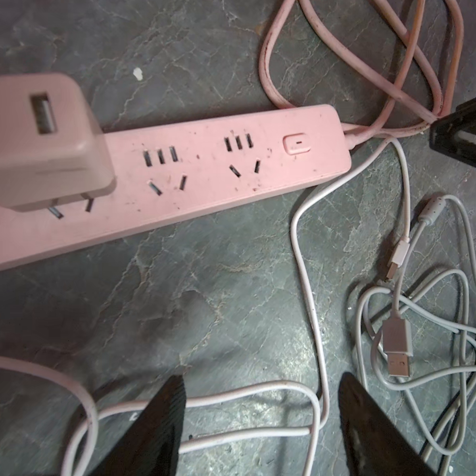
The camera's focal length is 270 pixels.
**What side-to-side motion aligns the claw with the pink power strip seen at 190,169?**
left by 36 millimeters

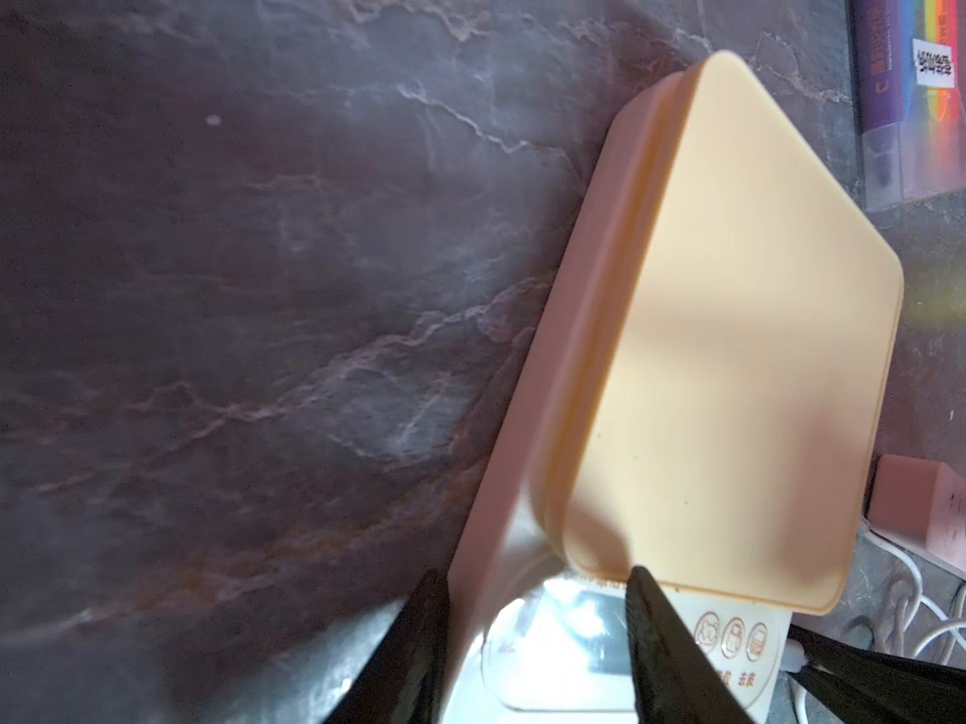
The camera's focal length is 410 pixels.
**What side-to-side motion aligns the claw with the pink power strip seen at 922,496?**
right by 202 millimeters

